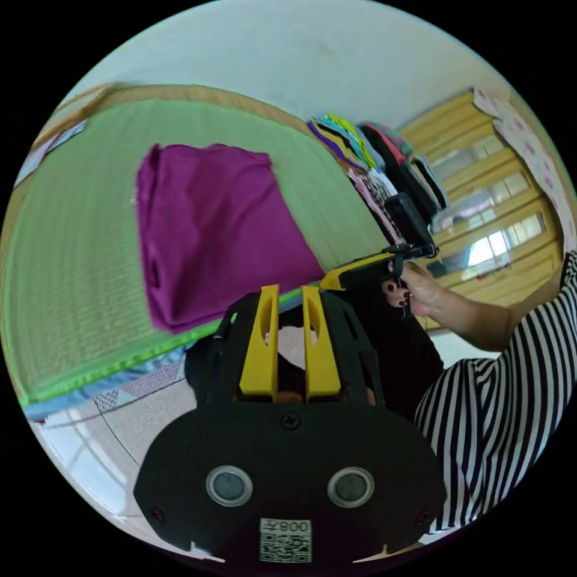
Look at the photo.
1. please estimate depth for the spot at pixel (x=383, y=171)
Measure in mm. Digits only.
777
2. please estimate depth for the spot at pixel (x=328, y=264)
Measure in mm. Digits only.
316
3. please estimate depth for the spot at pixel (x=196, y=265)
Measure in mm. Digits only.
156
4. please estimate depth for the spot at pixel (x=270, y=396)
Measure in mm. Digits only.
61
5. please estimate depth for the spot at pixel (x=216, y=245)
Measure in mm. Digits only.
183
